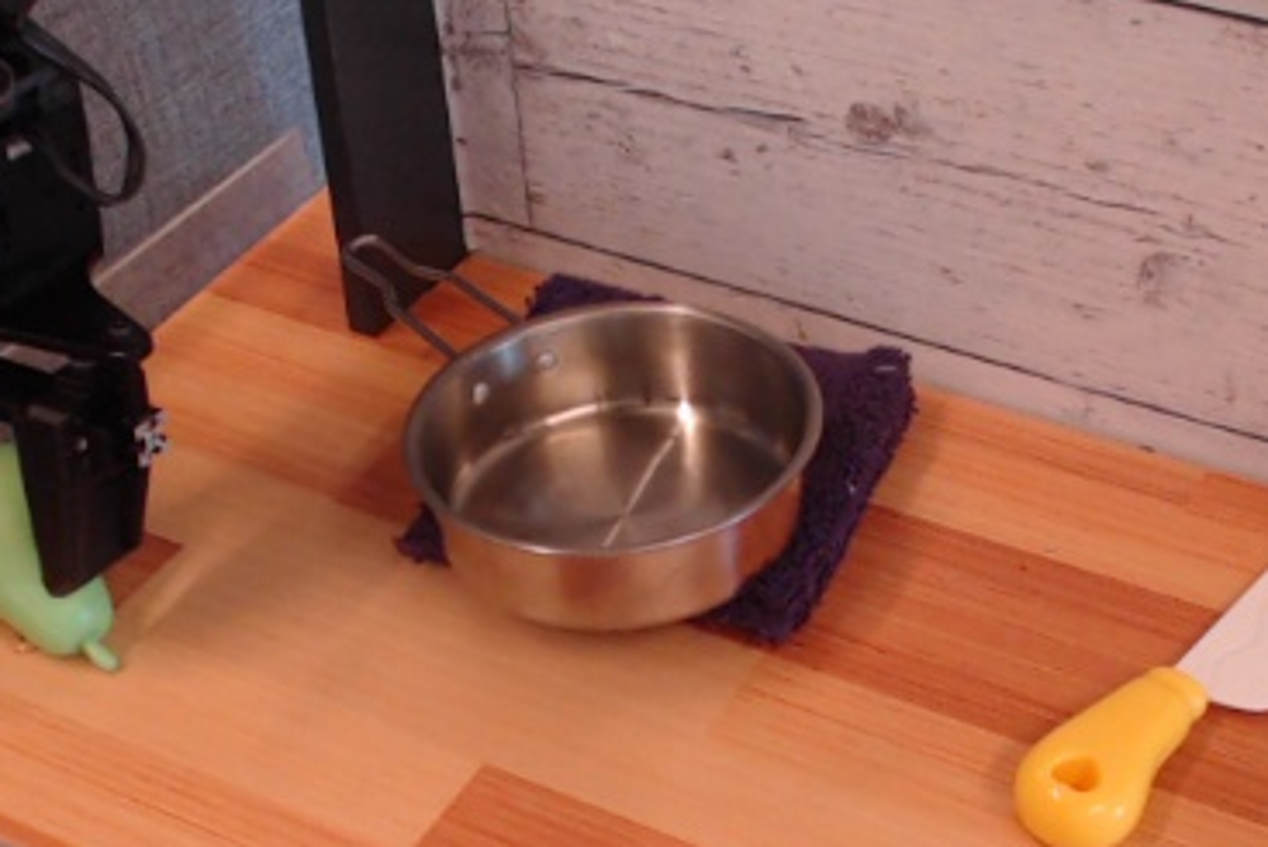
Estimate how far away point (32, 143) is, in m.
0.449
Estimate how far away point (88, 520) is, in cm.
47.7
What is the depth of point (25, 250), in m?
0.457
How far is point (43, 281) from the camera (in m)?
0.463
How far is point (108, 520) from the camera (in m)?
0.483
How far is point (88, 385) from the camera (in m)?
0.449
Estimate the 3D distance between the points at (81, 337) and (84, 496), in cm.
3.6
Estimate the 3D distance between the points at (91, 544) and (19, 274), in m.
0.062
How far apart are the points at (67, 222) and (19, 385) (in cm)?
3.8
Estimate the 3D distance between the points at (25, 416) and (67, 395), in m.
0.010
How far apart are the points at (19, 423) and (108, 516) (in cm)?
3.7
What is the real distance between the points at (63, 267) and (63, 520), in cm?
5.7
